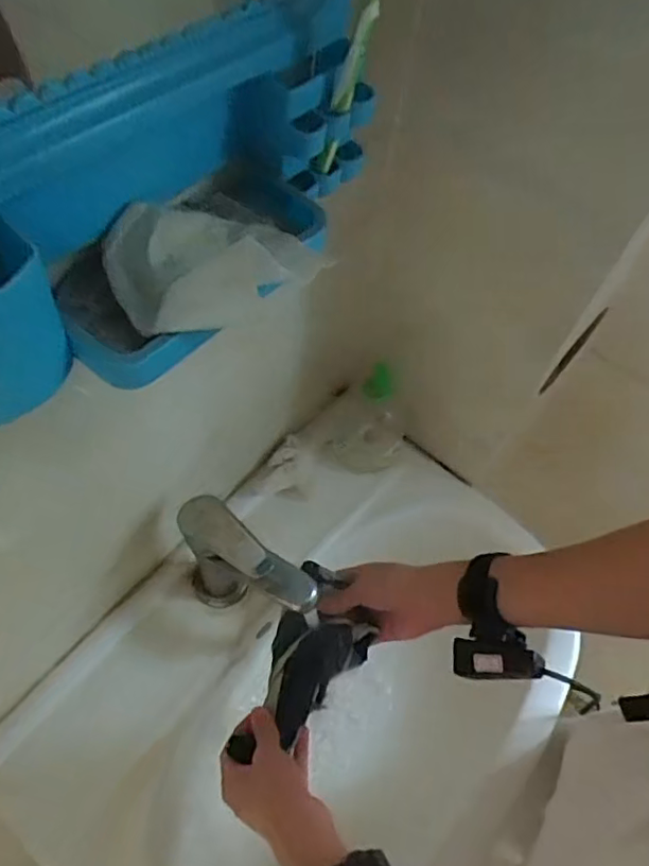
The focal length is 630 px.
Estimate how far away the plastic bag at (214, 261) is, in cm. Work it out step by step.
Edges: (107, 280), (323, 256)
Real size ≈ 10.9 cm
Apparent size = √((323 - 107)² + (280 - 256)²) = 217 px
Depth = focal length · real size / apparent size = 630 · 10.9 / 217 = 31.6 cm
